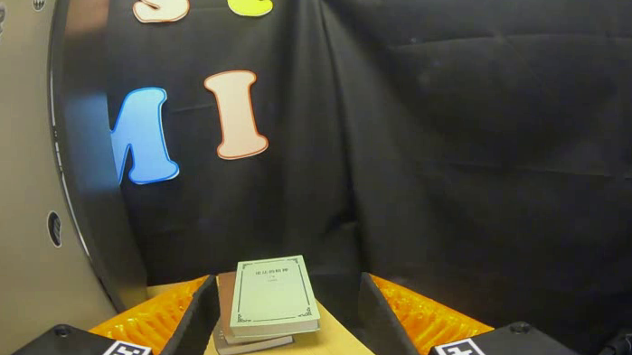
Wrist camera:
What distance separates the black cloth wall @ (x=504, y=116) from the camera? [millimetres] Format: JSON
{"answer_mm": 587}
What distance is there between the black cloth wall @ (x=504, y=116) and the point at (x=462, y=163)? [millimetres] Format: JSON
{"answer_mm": 178}
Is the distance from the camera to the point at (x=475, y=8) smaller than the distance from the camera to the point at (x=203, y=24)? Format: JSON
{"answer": true}
